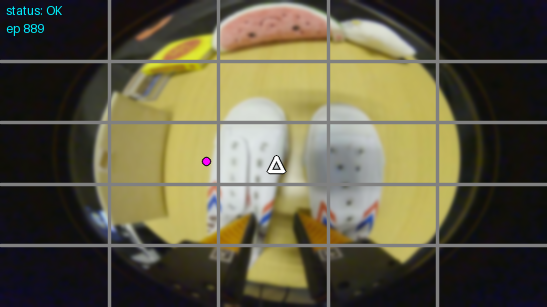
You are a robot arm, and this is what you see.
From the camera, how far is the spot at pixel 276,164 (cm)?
13.0 centimetres
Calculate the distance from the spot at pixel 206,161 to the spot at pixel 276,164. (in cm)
12.0 centimetres
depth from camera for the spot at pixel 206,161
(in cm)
18.8 centimetres
